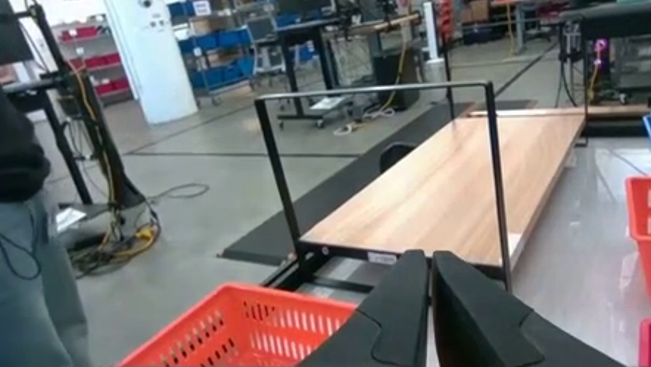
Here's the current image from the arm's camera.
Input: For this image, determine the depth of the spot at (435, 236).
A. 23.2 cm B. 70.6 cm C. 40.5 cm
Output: C. 40.5 cm
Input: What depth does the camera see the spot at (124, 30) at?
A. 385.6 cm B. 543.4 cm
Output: A. 385.6 cm
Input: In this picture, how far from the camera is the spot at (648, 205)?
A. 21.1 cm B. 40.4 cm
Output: B. 40.4 cm
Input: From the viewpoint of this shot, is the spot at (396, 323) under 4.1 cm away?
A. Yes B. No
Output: B. No
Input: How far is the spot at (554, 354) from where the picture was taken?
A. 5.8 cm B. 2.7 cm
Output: A. 5.8 cm
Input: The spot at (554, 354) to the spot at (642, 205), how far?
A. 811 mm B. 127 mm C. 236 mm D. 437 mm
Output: D. 437 mm
